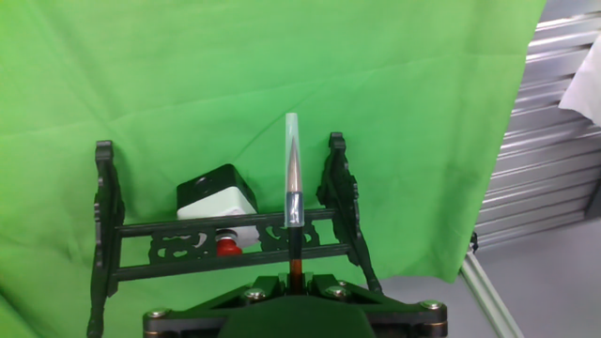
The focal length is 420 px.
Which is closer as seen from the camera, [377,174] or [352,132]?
[352,132]

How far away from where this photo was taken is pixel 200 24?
363 mm

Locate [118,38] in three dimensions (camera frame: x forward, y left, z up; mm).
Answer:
(353, 153, 105)

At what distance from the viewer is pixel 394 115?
1.614 feet

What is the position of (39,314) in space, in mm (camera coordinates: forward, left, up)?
(593, 367, -209)

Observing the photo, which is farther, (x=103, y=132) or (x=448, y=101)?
(x=448, y=101)

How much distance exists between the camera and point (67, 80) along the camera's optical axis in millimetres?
368

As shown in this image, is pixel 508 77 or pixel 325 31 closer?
pixel 325 31

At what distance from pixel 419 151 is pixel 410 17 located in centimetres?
19.2

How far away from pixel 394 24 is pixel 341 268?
413mm

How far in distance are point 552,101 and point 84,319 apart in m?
0.71

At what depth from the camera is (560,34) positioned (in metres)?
0.47

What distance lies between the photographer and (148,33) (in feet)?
1.17

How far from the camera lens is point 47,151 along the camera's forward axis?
0.41m

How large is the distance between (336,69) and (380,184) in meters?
0.20

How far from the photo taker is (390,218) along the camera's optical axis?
638 mm

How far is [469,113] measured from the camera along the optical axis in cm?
50.8

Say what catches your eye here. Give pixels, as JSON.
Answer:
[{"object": "brush", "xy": [292, 188]}]
